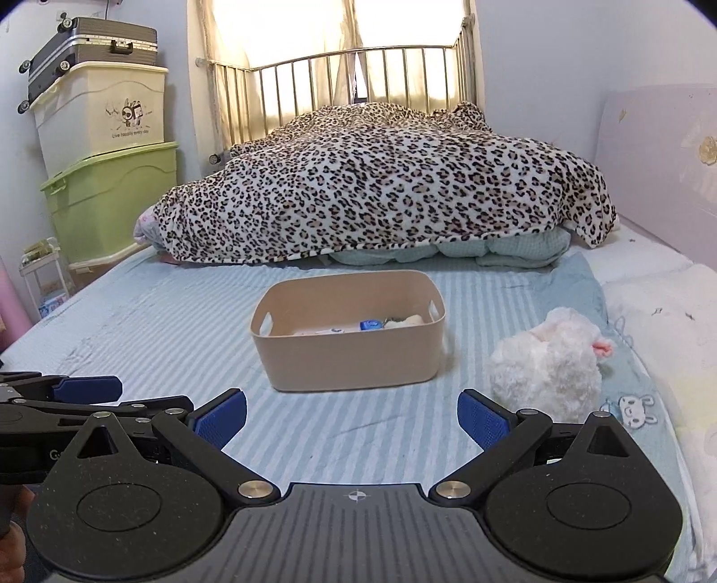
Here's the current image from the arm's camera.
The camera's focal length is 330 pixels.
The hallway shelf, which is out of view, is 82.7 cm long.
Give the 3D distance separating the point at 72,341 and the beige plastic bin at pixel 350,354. 795 mm
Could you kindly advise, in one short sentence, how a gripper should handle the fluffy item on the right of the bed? Close the gripper gently around its soft body and lift it slowly.
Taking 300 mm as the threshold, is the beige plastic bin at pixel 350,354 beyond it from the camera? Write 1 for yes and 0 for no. 1
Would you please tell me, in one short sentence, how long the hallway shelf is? The hallway shelf is 82.7 cm long.
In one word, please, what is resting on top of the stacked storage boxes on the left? Suitcase
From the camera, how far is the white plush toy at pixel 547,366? 375 mm
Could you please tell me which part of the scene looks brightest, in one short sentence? The curtained window at the back looks brightest.
